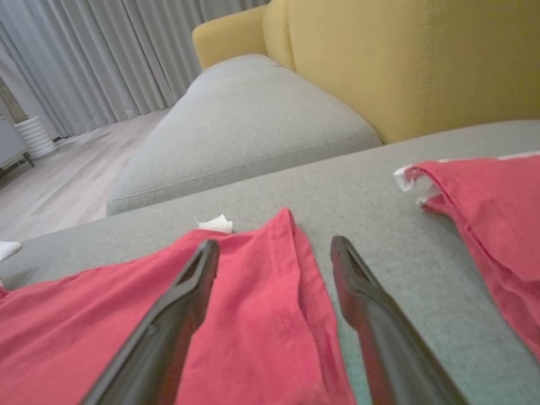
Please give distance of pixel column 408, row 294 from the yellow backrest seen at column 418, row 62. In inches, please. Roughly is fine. 16 inches
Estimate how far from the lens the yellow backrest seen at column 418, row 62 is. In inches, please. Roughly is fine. 17 inches
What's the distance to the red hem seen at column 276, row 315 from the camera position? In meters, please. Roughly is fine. 0.14 meters
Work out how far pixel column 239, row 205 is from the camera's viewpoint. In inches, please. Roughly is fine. 11 inches
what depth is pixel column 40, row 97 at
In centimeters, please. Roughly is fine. 321 centimeters
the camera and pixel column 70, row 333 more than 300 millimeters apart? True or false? False
